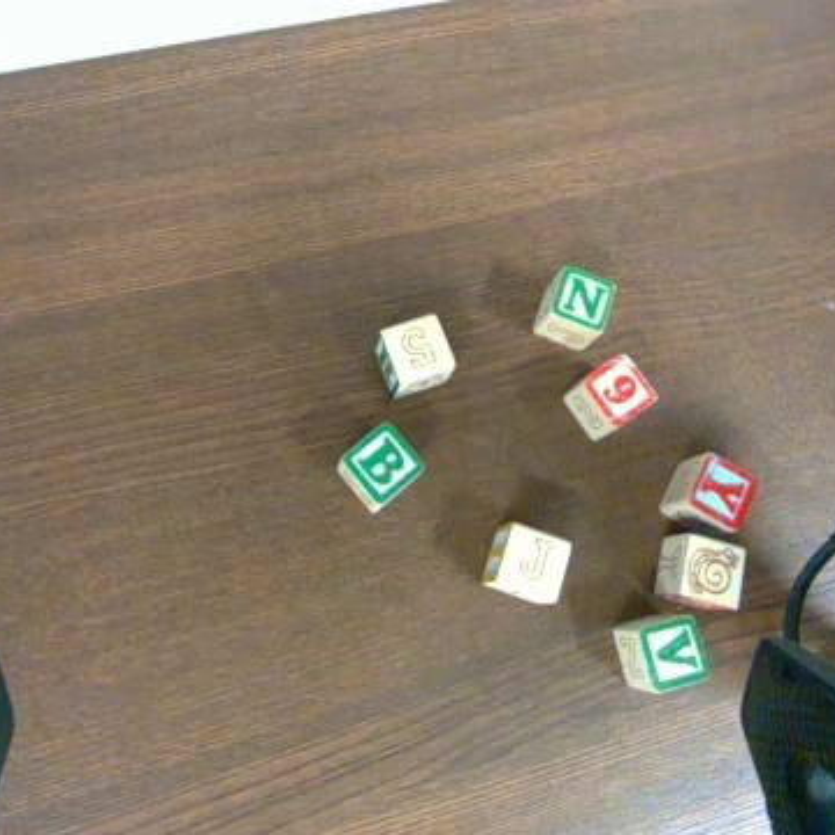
Operator: Let's figure out how wide the pale block at 527,555 is. [millimetres] Leave out the unit.
Robot: 36
Operator: Estimate the pale outlined cube at 662,645's real width, not how big it looks in the image. [millimetres] Leave out the unit.
Robot: 38
